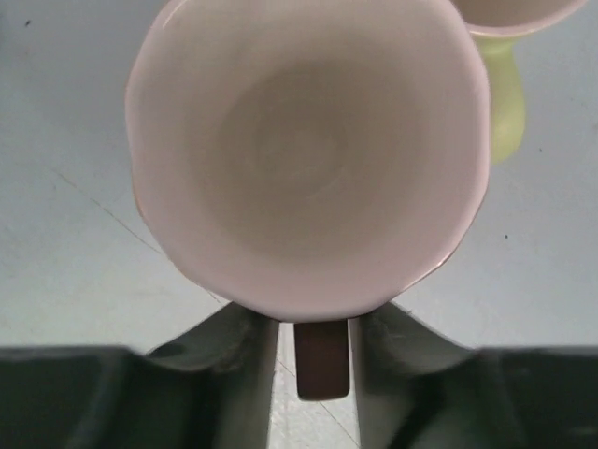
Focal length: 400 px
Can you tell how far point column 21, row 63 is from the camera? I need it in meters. The depth is 0.183 meters.
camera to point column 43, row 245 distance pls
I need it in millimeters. It's about 197 millimeters away.
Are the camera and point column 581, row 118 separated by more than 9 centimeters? yes
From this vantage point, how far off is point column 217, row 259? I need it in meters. Looks like 0.086 meters.
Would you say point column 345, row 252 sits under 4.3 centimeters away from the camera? no
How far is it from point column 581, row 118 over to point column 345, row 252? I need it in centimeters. Looks like 20.0 centimeters.
